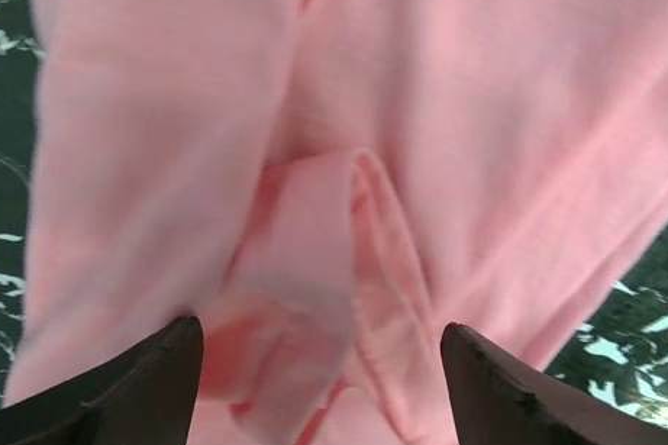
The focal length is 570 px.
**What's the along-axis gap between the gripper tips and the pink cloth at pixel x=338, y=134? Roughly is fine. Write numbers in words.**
Five centimetres

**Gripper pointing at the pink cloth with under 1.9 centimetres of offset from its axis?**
No

